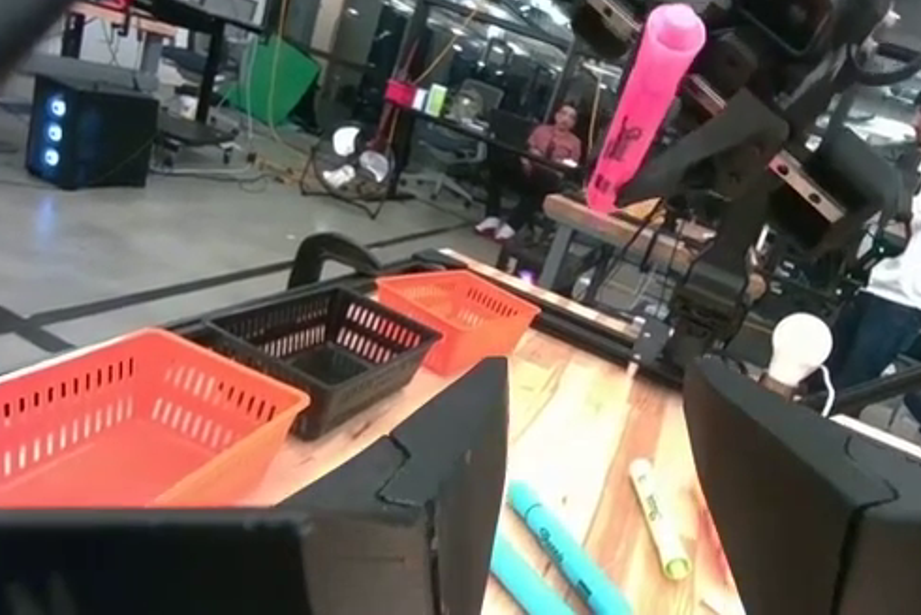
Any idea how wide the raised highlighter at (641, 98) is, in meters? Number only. 0.018
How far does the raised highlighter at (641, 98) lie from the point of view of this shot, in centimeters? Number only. 20.9
